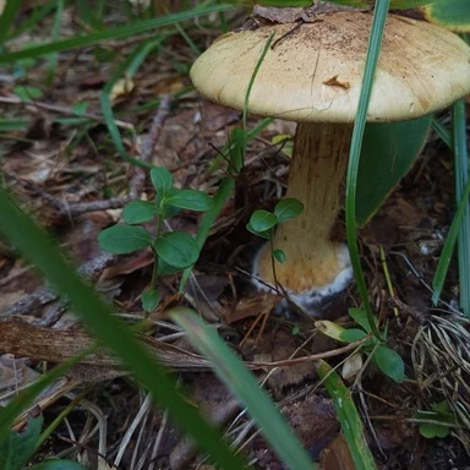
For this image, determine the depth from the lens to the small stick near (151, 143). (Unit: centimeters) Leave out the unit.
30.6

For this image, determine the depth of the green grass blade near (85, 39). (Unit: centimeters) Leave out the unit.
28.7

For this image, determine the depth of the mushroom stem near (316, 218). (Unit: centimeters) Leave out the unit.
25.2

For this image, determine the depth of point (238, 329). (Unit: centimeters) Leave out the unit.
24.0

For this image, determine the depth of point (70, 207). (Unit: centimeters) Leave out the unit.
27.8

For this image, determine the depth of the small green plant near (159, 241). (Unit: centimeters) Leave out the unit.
20.8

